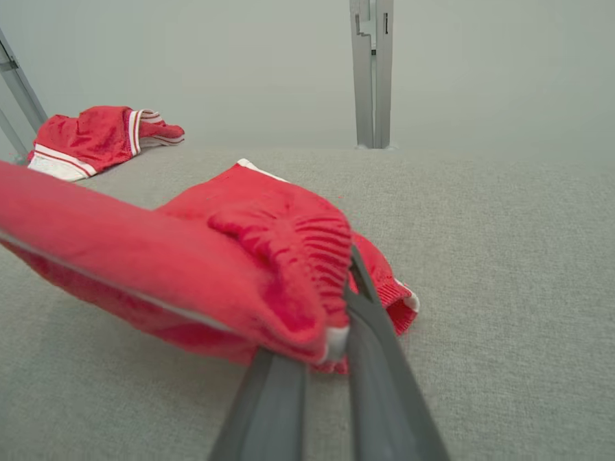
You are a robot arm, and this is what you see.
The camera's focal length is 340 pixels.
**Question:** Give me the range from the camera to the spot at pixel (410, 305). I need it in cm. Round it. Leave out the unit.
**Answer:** 22

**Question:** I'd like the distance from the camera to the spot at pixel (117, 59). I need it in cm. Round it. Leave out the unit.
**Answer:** 84

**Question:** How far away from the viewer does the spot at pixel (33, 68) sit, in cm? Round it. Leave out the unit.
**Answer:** 94

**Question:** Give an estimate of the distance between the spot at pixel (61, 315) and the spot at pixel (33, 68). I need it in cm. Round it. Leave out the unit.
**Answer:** 101

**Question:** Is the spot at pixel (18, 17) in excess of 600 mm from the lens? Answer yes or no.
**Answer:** Yes.

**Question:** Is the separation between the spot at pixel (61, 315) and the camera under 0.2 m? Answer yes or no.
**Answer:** No.

